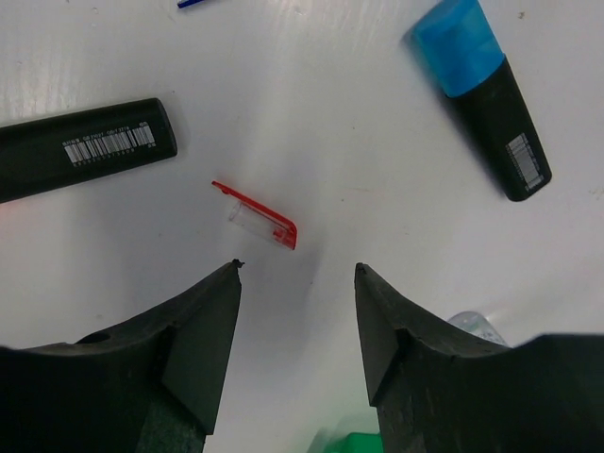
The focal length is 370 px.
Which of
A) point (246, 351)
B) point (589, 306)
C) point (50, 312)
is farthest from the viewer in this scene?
point (589, 306)

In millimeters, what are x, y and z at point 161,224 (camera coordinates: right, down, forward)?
(-70, 0, 173)

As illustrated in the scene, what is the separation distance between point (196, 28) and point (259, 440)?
263 mm

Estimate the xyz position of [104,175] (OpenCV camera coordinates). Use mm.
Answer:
(-83, -20, 148)

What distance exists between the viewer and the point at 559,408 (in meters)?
0.031

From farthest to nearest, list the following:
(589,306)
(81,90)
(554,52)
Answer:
(589,306), (554,52), (81,90)

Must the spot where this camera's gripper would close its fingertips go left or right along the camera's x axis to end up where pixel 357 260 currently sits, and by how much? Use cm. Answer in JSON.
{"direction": "right", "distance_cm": 3.1}

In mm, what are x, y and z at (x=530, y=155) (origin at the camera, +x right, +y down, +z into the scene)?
(104, -32, 173)

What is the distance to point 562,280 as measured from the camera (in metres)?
0.238

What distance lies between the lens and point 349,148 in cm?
17.0

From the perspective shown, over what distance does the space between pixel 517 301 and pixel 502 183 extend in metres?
0.098

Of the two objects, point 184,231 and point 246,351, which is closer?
point 184,231

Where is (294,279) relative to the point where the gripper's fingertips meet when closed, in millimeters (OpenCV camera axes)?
(-2, 11, 52)

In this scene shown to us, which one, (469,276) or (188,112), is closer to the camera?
(188,112)

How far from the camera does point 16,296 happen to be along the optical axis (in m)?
0.179

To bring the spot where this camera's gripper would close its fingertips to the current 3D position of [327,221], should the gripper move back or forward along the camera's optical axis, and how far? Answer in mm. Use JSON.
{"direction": "forward", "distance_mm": 38}

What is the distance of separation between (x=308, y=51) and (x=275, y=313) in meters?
0.137

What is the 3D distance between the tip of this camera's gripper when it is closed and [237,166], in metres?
0.055

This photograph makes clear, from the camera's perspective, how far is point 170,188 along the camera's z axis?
6.51 inches

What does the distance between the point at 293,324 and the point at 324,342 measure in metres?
0.026

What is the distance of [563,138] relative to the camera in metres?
0.186

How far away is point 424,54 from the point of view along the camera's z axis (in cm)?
14.9

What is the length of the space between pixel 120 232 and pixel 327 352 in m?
0.140

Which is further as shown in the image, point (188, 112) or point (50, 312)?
point (50, 312)

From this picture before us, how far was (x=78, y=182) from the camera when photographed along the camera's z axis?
14.7 cm

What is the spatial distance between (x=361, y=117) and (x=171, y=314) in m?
0.116

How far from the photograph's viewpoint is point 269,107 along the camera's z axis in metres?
0.155
